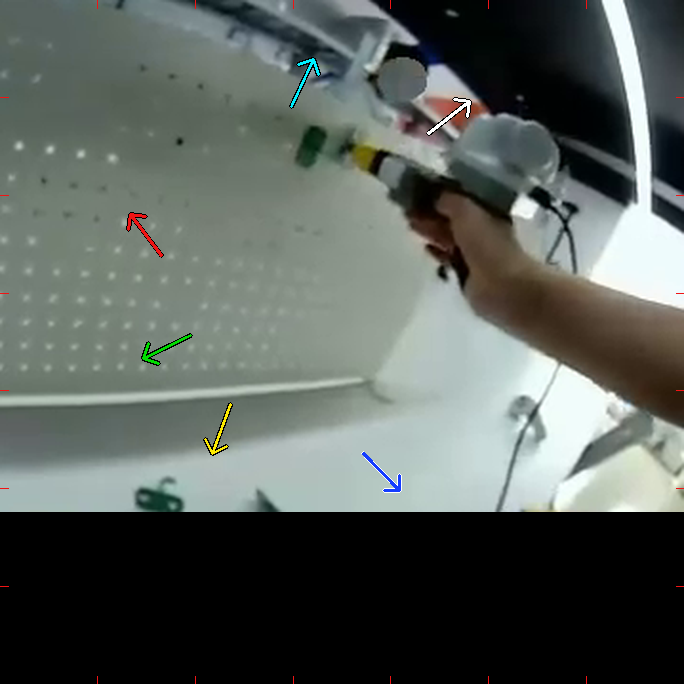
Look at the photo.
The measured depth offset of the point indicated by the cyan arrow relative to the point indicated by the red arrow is 2699 millimeters.
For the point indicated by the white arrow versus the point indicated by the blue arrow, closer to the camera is the point indicated by the blue arrow.
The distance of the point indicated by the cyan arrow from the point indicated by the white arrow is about 2199 millimeters.
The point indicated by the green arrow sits 375 millimeters from the camera.
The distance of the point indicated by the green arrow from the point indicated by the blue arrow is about 345 millimeters.
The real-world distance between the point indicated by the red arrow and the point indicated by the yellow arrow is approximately 256 millimeters.
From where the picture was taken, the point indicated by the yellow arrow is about 369 millimeters away.
